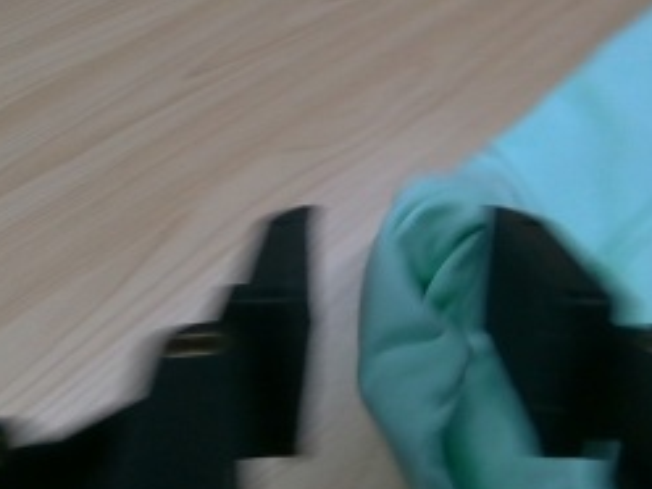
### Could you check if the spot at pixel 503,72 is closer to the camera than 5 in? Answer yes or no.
no

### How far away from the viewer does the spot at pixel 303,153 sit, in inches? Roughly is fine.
The spot at pixel 303,153 sits about 9 in away.

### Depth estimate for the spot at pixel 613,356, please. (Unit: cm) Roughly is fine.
Close to 8 cm.

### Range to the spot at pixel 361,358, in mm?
Roughly 167 mm from the viewpoint.

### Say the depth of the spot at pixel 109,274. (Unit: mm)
It's roughly 200 mm from the lens.

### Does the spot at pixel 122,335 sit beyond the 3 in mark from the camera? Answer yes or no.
yes

